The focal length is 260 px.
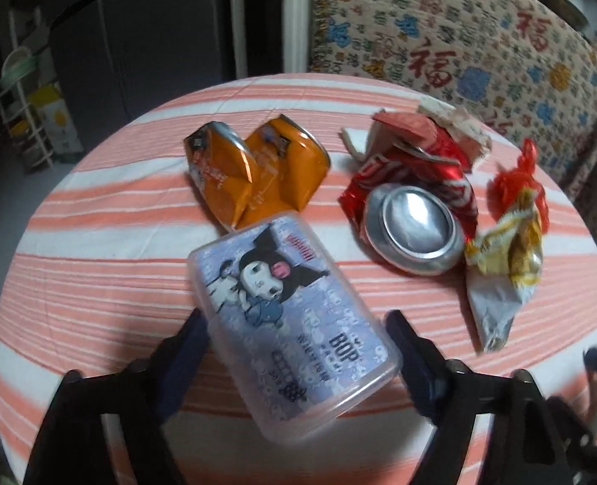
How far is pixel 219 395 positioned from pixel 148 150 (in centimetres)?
22.7

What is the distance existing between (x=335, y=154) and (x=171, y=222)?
0.14 meters

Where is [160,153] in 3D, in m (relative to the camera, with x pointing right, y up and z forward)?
(-0.130, 0.084, 0.213)

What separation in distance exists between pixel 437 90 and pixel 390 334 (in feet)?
2.20

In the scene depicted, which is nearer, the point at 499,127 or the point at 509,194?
the point at 509,194

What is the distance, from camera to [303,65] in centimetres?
55.4

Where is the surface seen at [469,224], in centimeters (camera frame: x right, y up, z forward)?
(11.1, 1.2, 14.3)

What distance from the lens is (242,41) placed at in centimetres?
48.9

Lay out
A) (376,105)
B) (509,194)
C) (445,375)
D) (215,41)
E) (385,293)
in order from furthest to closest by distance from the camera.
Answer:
(215,41) > (376,105) > (509,194) > (385,293) > (445,375)

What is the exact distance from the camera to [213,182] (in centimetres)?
14.1

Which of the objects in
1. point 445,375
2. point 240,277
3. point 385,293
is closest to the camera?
point 445,375

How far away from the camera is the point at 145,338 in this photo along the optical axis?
117mm

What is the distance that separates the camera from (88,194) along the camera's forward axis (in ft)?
0.60

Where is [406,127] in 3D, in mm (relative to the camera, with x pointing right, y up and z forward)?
(67, 71, 142)

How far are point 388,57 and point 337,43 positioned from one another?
0.417ft

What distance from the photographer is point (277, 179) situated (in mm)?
155

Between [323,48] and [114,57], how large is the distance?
2.074 ft

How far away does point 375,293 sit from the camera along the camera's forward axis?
0.14m

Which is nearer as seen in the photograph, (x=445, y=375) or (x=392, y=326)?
(x=445, y=375)

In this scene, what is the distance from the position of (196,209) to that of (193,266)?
0.08m

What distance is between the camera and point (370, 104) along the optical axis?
0.927 feet

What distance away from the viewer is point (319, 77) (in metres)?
0.34

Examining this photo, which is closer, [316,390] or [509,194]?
[316,390]
